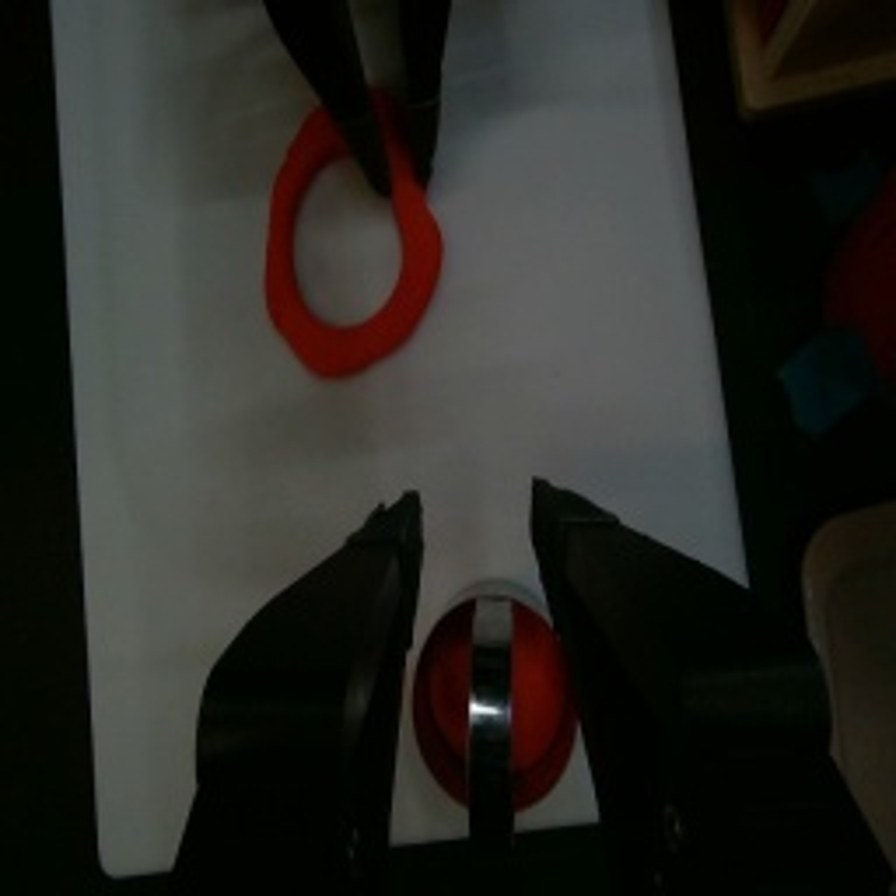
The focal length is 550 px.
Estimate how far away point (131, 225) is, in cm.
22.4
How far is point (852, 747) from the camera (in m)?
0.18
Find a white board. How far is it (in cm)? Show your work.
Pixel: (568, 334)
Endpoints: (80, 438), (719, 403)
Size in the image = √((719 − 80)² + (438 − 403)²) = 640 px
Physical size ≈ 24.7 cm
Depth = focal length × physical size / size in the image = 550 × 24.7 / 640 = 21.2 cm
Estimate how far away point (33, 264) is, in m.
0.23
